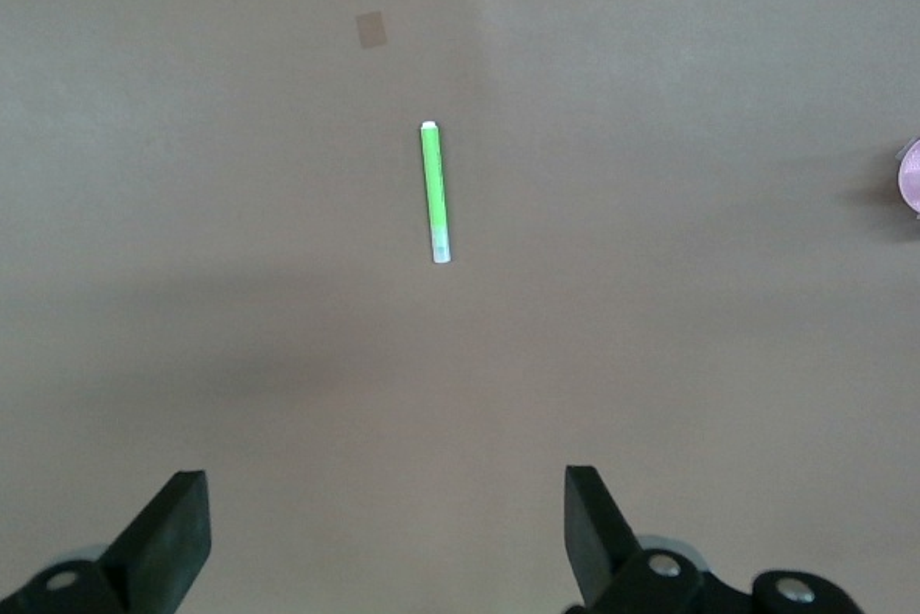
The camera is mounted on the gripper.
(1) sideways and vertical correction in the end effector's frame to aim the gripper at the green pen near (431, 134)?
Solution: 0.013m to the right, then 0.134m up
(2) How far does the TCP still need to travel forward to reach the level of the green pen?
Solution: 0.405m
